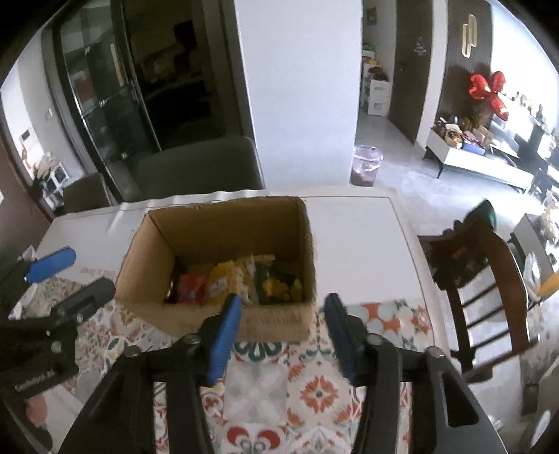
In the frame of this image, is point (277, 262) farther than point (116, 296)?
Yes

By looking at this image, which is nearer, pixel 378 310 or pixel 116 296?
pixel 116 296

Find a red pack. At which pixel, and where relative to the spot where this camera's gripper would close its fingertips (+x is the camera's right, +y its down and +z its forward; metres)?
(190, 286), offset (-0.149, 0.038, 0.190)

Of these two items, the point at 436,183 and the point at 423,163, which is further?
the point at 423,163

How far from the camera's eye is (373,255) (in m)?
0.38

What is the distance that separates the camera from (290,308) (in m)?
0.18

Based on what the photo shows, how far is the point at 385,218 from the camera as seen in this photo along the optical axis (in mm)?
433

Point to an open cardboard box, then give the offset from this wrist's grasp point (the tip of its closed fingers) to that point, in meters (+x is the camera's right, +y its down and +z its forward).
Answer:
[140, 279], offset (-0.197, 0.017, 0.116)

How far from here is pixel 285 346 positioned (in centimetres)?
29.3

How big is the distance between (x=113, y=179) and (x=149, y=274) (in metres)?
1.86

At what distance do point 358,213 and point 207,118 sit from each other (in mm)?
1328

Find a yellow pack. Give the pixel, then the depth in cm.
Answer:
(222,279), 29.6 cm

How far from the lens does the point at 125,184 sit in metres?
1.51

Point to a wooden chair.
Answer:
(479, 279)

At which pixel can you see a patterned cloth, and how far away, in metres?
(314, 388), 0.250 metres

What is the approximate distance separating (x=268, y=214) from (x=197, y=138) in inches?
56.76

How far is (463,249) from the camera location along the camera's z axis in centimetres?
41.6

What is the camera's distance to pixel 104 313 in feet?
1.07

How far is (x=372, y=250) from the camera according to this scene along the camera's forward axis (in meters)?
0.39

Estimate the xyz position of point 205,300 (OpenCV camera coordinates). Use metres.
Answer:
(-0.117, 0.091, 0.305)

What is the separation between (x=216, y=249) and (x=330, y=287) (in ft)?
0.65

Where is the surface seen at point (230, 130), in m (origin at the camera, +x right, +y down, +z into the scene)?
(-0.367, -0.765, 1.327)
